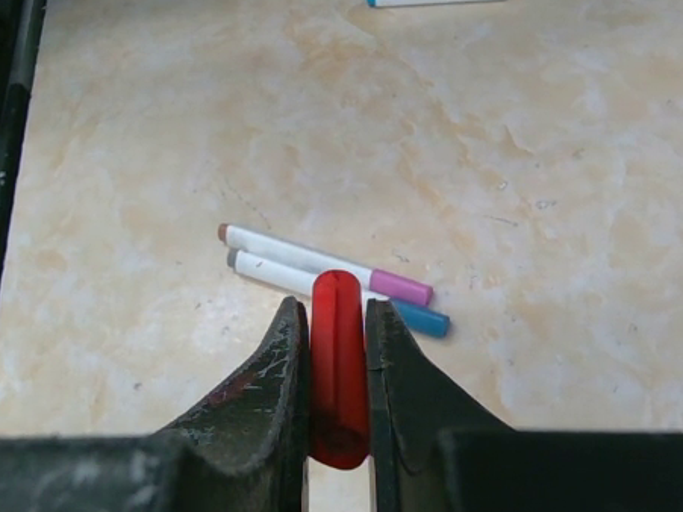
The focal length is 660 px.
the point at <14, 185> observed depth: 16.8 in
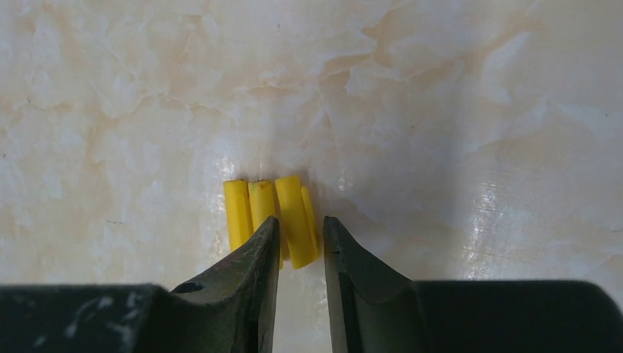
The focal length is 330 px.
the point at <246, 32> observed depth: 6.2 in
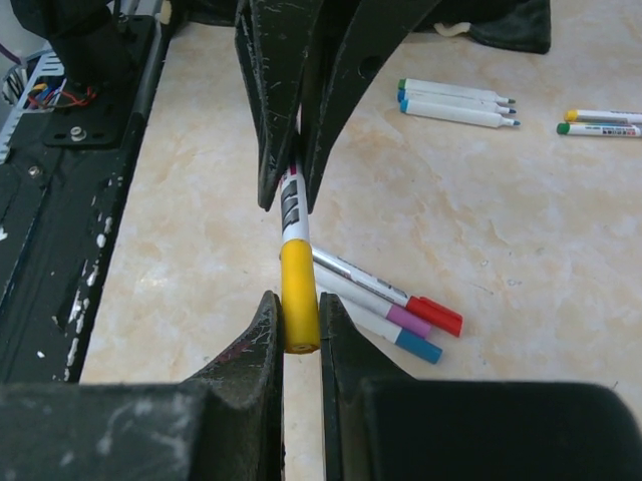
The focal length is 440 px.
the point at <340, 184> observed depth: 14.8 in
